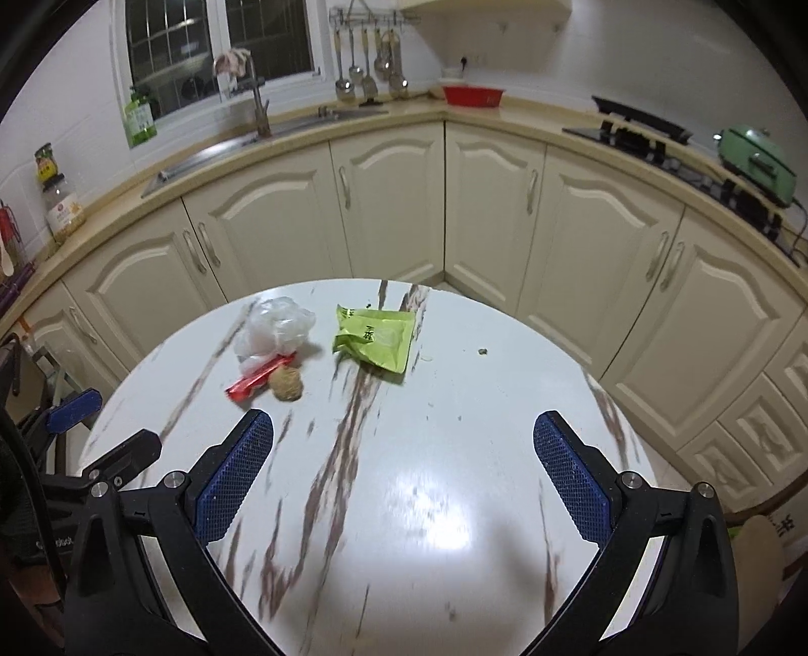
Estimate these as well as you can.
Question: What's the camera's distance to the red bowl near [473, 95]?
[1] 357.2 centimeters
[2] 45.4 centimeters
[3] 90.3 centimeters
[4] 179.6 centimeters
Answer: [3]

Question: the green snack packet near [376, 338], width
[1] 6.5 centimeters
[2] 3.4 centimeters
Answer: [1]

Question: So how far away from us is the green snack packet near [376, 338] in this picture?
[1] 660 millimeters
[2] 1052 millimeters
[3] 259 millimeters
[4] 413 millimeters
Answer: [3]

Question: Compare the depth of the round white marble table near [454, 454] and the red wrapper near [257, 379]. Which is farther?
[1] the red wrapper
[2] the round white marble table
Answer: [1]

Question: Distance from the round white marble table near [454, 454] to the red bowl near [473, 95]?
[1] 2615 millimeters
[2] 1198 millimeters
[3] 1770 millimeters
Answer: [2]

